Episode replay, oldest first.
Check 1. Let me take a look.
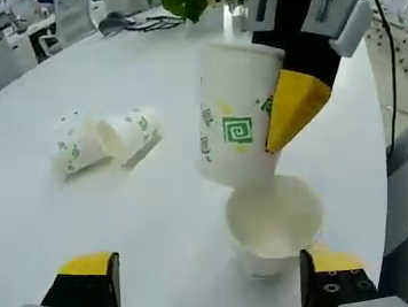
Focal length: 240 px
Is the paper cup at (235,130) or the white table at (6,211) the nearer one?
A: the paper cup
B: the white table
A: the paper cup
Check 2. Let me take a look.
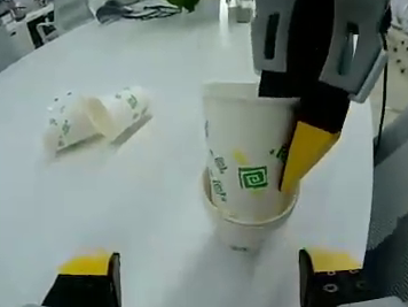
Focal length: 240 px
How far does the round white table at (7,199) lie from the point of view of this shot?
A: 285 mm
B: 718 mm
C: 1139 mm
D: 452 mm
A: 285 mm
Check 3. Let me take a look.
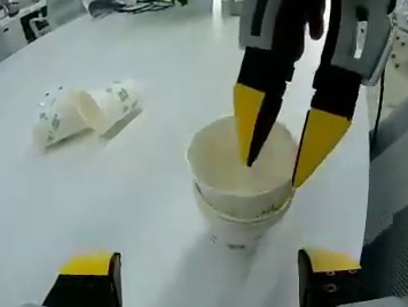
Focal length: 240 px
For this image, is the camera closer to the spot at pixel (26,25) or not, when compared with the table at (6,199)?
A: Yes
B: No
B: No
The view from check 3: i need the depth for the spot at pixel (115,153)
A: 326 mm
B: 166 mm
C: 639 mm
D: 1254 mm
A: 326 mm
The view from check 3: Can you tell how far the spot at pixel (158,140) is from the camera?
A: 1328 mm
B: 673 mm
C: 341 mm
C: 341 mm
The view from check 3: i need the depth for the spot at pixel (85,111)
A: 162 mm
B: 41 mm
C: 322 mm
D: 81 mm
C: 322 mm
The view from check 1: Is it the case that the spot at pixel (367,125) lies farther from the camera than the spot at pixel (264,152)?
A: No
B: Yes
B: Yes
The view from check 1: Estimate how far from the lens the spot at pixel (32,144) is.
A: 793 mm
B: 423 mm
B: 423 mm
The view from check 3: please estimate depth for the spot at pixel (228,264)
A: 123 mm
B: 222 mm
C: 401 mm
B: 222 mm
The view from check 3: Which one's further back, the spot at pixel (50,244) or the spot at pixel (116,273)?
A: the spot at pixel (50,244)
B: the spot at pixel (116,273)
A: the spot at pixel (50,244)
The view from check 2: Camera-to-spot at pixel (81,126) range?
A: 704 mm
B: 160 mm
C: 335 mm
C: 335 mm
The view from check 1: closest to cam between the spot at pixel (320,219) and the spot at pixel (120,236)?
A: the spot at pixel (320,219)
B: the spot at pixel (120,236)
A: the spot at pixel (320,219)
